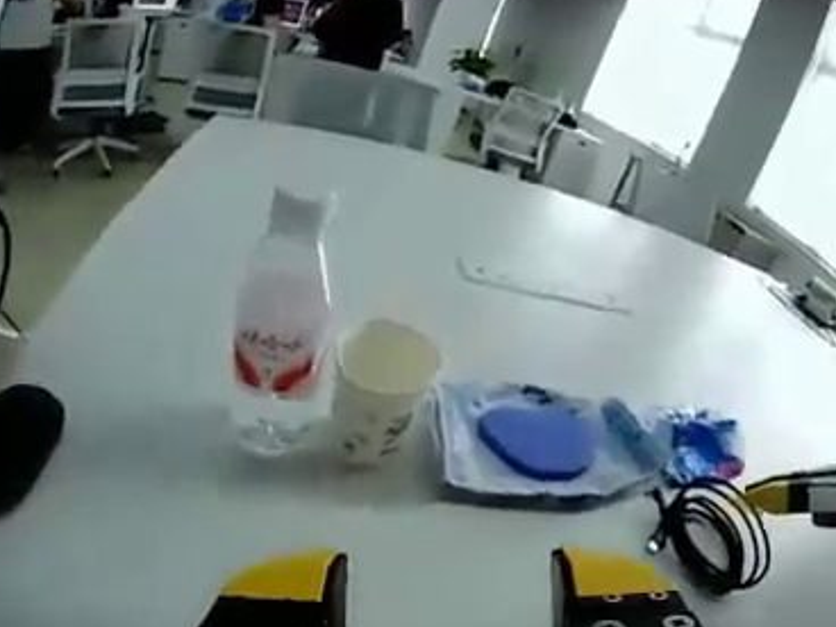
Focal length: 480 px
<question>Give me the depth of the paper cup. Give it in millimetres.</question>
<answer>Its depth is about 316 millimeters.</answer>
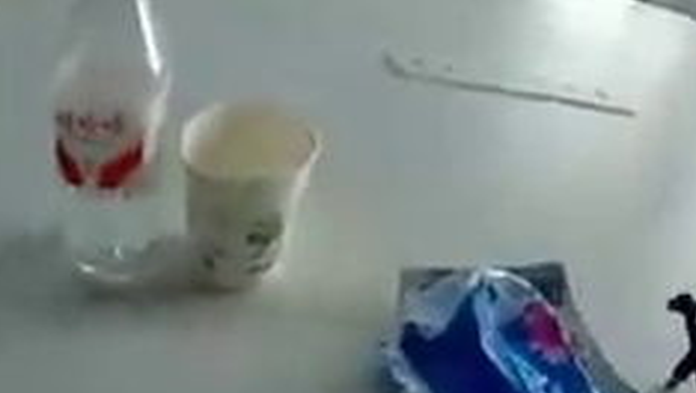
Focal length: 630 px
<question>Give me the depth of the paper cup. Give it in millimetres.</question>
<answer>Its depth is about 322 millimeters.</answer>
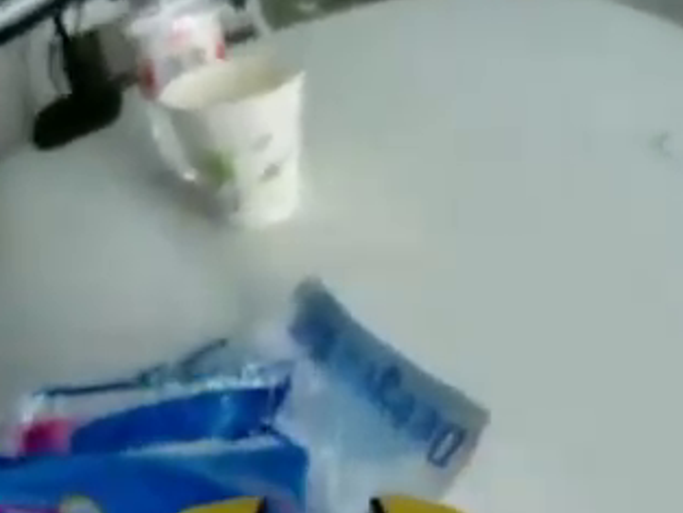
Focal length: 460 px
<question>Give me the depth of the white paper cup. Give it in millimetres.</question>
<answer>Its depth is about 198 millimeters.</answer>
